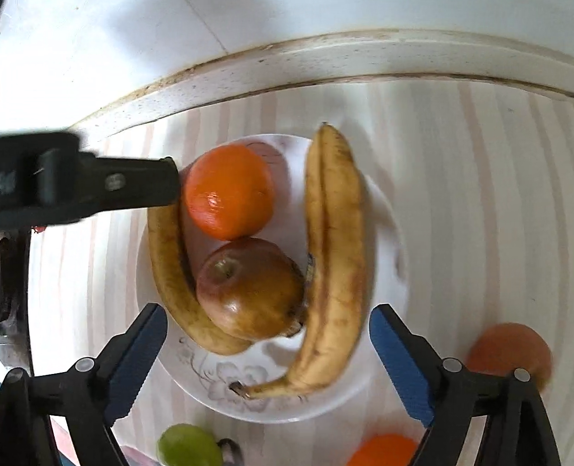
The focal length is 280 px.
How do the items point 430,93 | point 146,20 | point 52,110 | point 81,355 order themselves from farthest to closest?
point 81,355, point 52,110, point 430,93, point 146,20

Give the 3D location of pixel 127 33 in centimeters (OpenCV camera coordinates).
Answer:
(-12.6, -16.4, 15.5)

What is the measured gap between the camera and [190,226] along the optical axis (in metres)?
0.20

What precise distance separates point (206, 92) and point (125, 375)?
250 millimetres

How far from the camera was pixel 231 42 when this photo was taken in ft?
0.62

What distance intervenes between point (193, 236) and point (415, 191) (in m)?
0.17

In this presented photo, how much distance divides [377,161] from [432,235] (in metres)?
0.07

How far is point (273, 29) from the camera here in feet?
0.58

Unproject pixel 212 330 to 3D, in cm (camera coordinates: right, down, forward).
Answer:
(-5.2, 6.9, 18.3)

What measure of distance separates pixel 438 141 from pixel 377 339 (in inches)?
6.55

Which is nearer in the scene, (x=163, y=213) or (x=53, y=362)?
(x=163, y=213)

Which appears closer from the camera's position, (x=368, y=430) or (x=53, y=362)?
(x=368, y=430)

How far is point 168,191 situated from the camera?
0.347 ft

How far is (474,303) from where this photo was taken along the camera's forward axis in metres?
0.17

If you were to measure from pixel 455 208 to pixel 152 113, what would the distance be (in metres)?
0.31

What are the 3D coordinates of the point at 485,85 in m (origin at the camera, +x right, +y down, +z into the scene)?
(0.184, -0.132, 0.180)

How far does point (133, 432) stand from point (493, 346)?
36.1 centimetres

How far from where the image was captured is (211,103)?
0.26 metres

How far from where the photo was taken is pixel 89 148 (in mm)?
311

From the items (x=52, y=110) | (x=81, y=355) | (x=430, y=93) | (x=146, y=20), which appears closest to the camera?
(x=146, y=20)

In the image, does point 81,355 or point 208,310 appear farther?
point 81,355

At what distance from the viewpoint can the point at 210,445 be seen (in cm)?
17.9

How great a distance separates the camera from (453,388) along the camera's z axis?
0.200 feet
